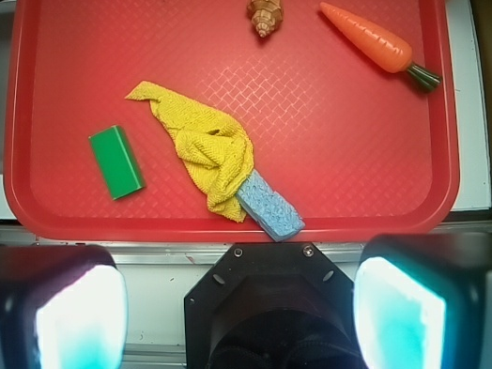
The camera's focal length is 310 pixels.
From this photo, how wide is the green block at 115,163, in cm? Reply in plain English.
The green block at 115,163 is roughly 3 centimetres across.
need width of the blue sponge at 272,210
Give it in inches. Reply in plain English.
To fit around the blue sponge at 272,210, the fingers should spread 1 inch.
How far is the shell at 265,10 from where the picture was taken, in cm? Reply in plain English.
Looking through the camera, the shell at 265,10 is about 27 centimetres away.
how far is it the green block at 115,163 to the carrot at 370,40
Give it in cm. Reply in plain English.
As the crow flies, the green block at 115,163 to the carrot at 370,40 is 25 centimetres.
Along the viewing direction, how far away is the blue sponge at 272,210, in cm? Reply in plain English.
The blue sponge at 272,210 has a depth from the camera of 25 centimetres.
